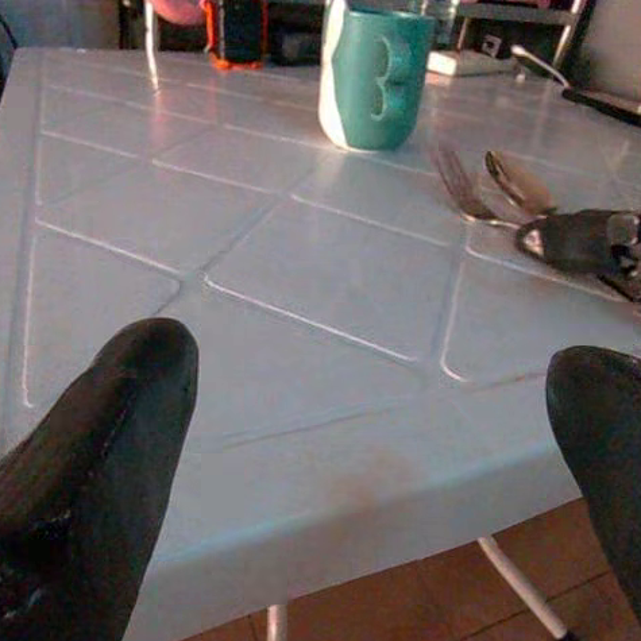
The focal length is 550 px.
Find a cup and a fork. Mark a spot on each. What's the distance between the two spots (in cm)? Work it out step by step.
Cup: pixel (374, 50), depth ≈ 36.4 cm
Fork: pixel (446, 161), depth ≈ 41.0 cm
Offset across the image ≈ 8.3 cm
Depth offset = 41.0 − 36.4 = 4.6 cm
Total distance = √(offset across the image² + depth offset²) = √(8.3² + 4.6²) = 9.5 cm
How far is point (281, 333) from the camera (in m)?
0.21
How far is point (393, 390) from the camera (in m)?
0.18
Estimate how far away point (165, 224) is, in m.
0.28
